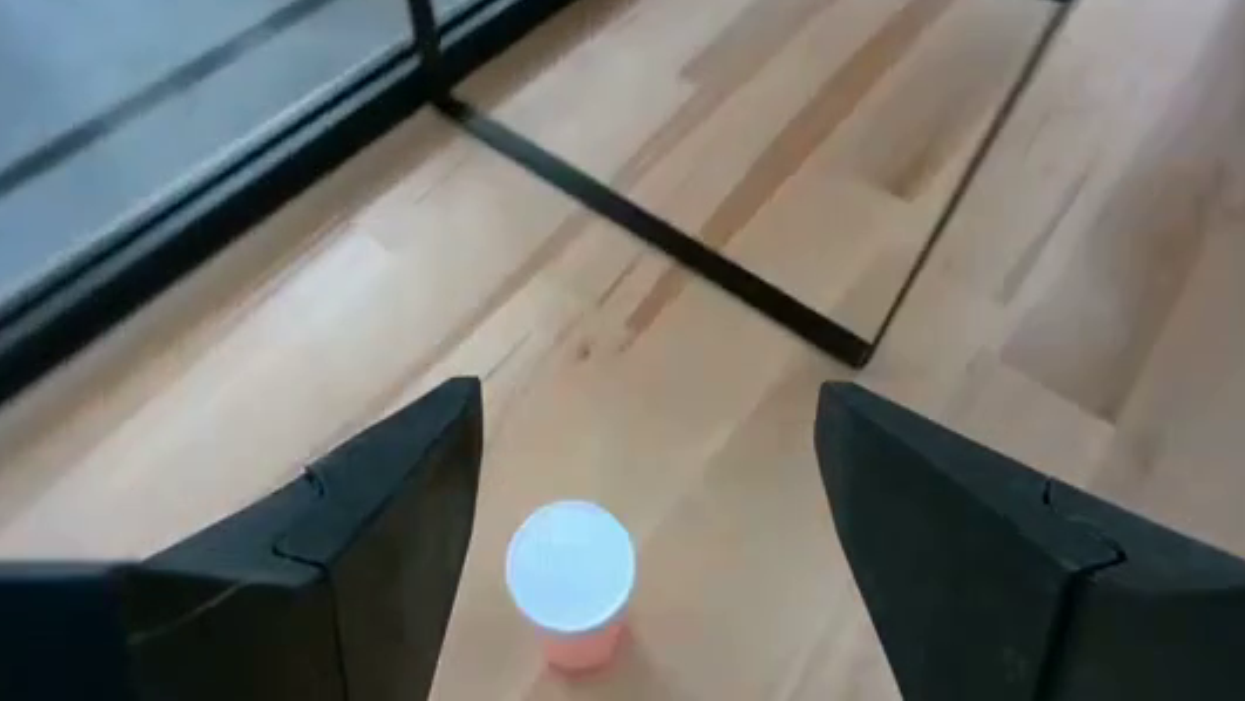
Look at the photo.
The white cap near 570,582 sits 15 cm from the camera.
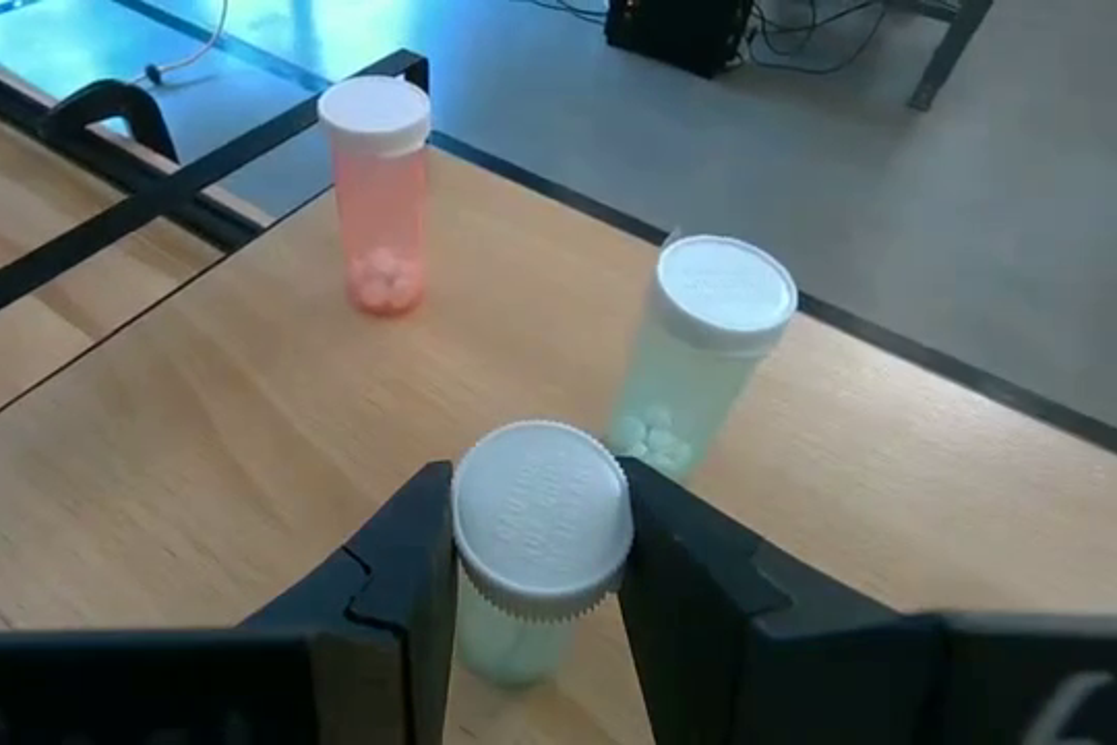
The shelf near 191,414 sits 17 cm from the camera.
